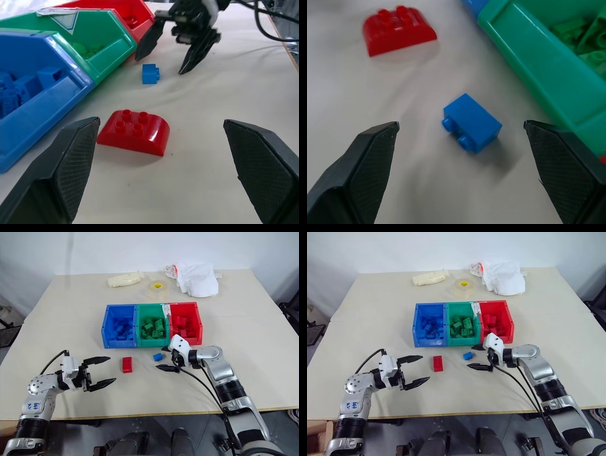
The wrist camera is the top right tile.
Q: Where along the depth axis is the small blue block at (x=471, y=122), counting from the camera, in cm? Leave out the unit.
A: 11.0
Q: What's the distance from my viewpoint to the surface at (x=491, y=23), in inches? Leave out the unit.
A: 5.2
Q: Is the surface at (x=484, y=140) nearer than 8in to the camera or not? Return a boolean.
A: True
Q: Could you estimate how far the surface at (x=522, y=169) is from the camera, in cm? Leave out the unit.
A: 10.6
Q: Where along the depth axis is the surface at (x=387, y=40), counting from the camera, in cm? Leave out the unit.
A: 15.7
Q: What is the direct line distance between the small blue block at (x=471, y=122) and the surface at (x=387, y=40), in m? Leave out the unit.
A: 0.106
